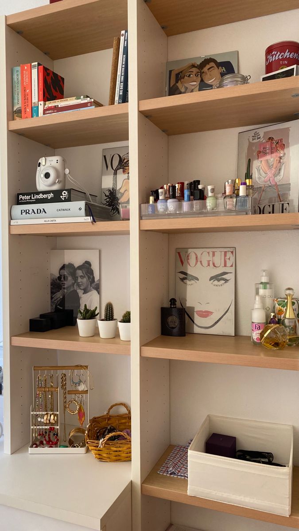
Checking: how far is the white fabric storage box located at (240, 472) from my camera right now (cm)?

The depth is 166.7 centimetres.

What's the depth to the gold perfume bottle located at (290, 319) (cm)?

Depth: 178.4 centimetres.

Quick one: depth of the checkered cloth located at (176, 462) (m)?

1.898 metres or so.

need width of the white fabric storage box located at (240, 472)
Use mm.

Something like 313 millimetres.

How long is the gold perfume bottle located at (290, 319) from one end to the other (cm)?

Probably 18.0 centimetres.

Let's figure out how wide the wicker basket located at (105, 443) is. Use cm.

I'd put it at 15.1 centimetres.

